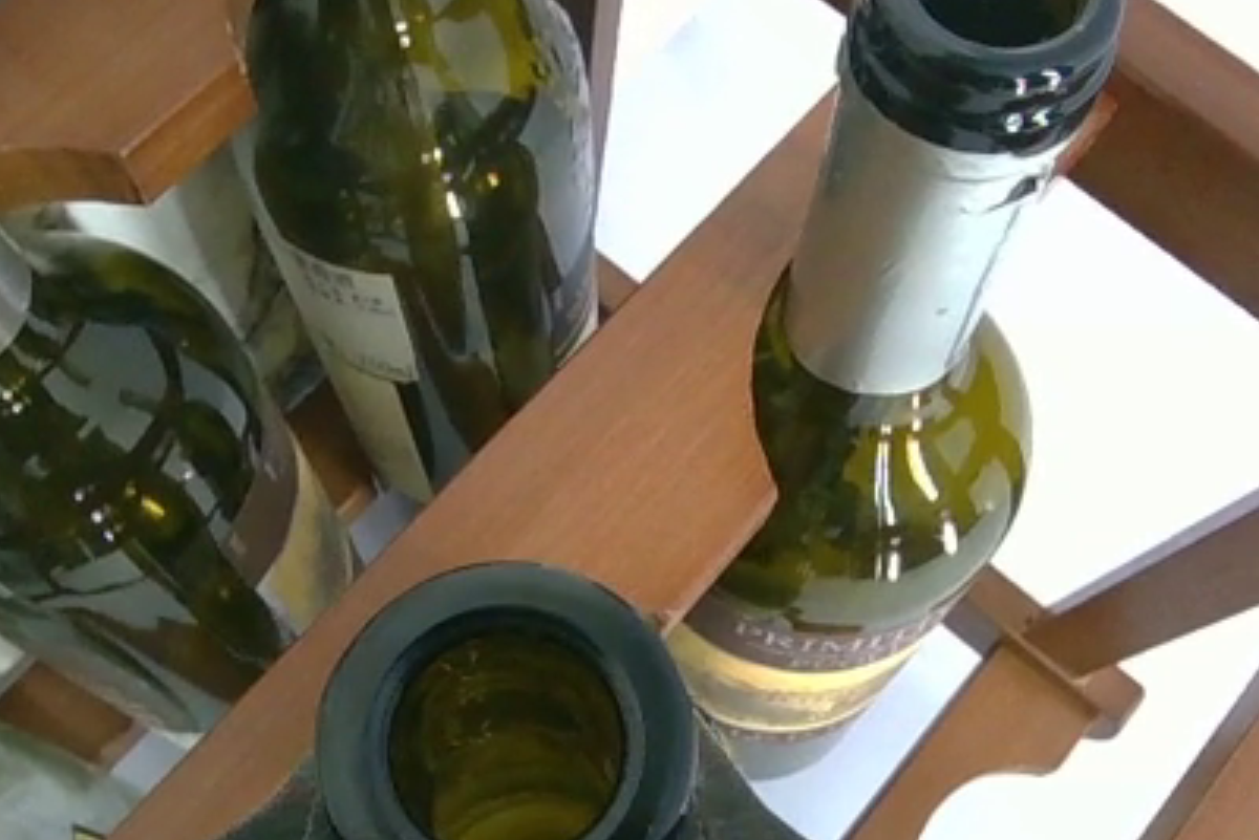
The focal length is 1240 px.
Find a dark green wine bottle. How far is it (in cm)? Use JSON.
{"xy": [423, 155], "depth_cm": 23.4}
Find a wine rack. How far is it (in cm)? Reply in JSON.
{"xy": [86, 89], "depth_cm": 19.7}
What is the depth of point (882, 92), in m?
0.136
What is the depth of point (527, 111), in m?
0.243
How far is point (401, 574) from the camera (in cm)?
17.5
